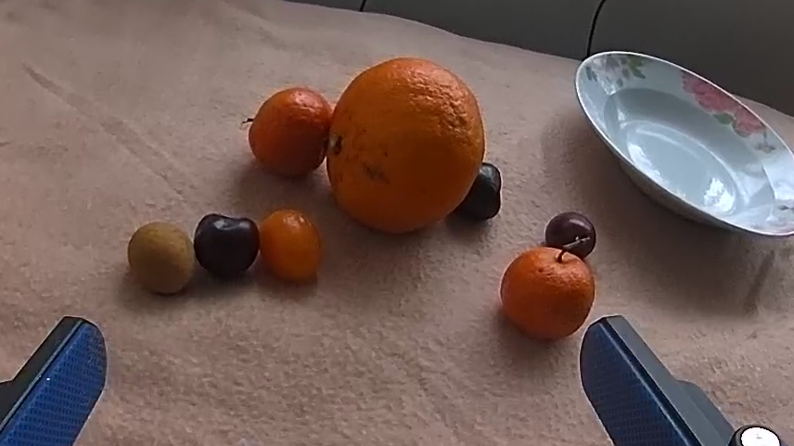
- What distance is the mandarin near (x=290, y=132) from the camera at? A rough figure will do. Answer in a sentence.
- The camera is 245 mm from the mandarin near (x=290, y=132).
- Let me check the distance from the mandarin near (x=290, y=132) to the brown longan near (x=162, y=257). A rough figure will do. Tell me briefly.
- About 81 mm apart.
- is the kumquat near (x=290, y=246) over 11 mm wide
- yes
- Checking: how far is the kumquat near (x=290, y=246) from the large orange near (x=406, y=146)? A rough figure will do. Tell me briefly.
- Best guess: 57 mm.
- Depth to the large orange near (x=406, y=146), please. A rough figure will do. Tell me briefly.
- Somewhere near 211 mm.
